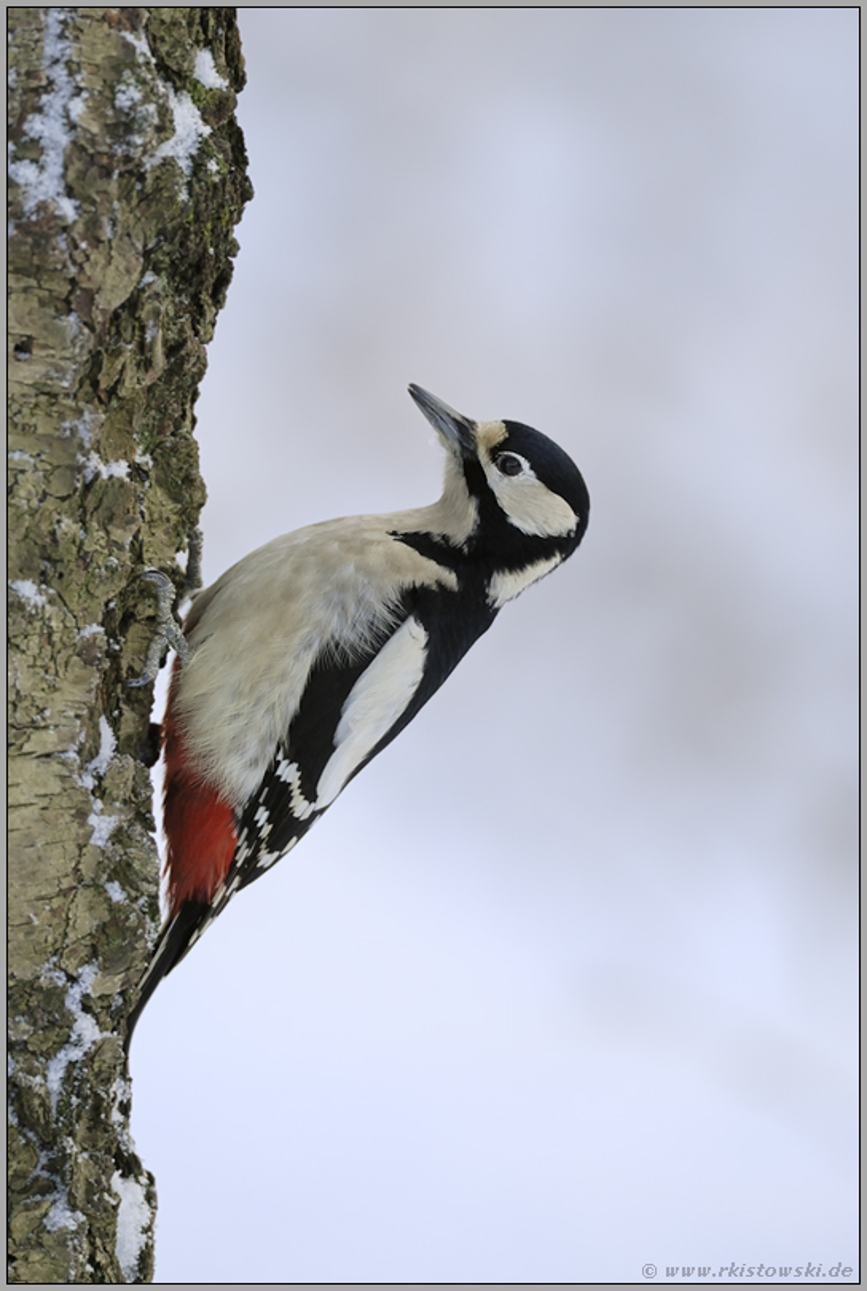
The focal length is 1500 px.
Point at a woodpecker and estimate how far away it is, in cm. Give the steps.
Position in the image: (337, 659)
Endpoints: (126, 1041), (533, 429)
Apparent span = √((533 - 126)² + (1041 - 429)²) = 735 px
Actual span ≈ 20.5 cm
Depth = focal length × actual span / apparent span = 1500 × 20.5 / 735 = 41.8 cm
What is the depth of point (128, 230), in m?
0.337
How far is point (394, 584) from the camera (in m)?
0.424
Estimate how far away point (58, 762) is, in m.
0.346
